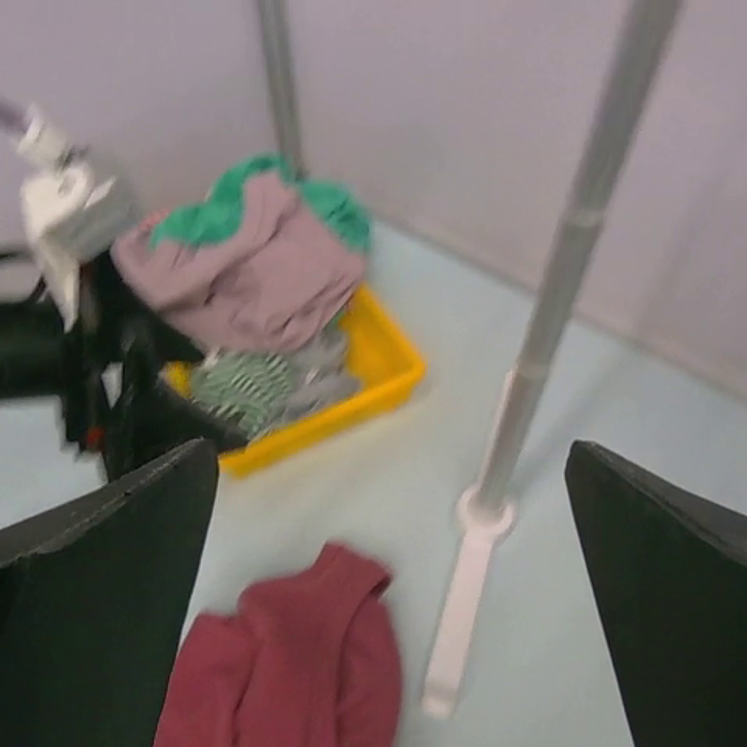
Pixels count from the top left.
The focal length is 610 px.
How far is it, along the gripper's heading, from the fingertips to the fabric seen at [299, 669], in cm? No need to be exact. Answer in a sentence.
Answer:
The fingertips would draw even with the fabric seen at [299, 669] after a forward move of 4 cm.
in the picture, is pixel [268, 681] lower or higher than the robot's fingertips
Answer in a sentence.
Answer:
In the picture, pixel [268, 681] appears lower than the robot's fingertips.
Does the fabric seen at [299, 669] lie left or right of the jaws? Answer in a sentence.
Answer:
To grasp the fabric seen at [299, 669], the jaws have to slide left.
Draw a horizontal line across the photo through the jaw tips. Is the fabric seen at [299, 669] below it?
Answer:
Yes.
